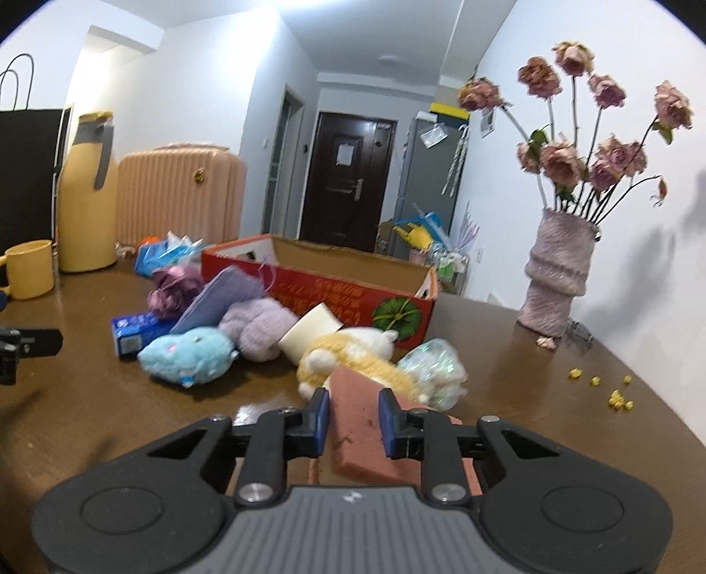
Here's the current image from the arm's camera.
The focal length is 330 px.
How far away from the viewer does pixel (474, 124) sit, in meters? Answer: 2.360
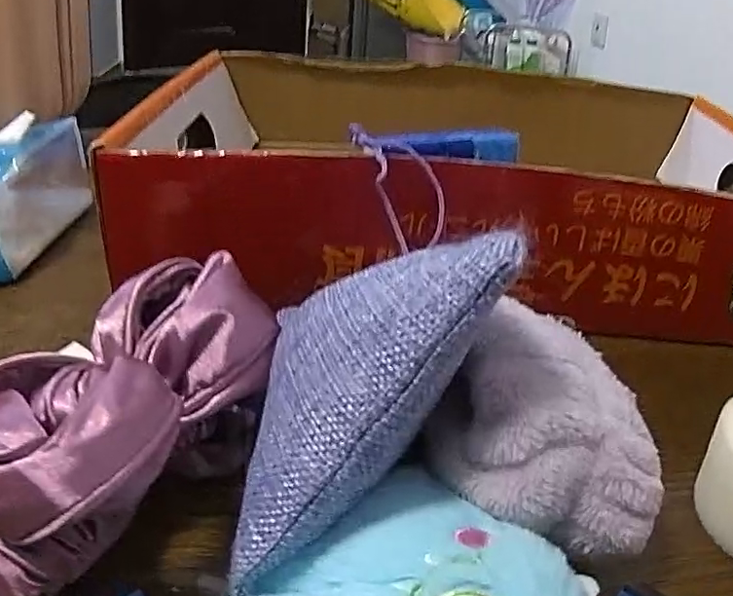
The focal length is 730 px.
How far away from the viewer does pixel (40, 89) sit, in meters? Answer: 0.418
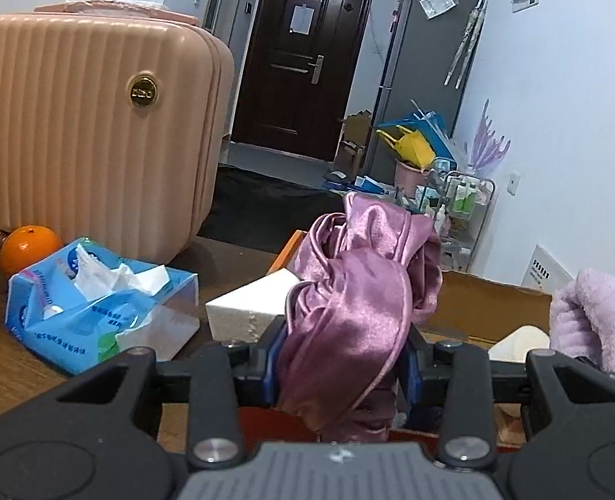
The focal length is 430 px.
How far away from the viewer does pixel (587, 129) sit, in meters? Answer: 1.126
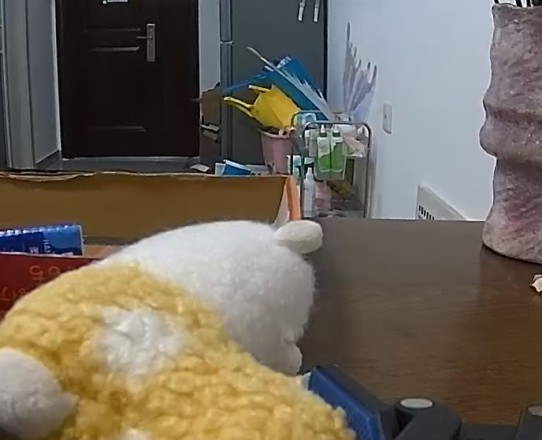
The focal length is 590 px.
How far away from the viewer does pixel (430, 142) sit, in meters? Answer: 1.474
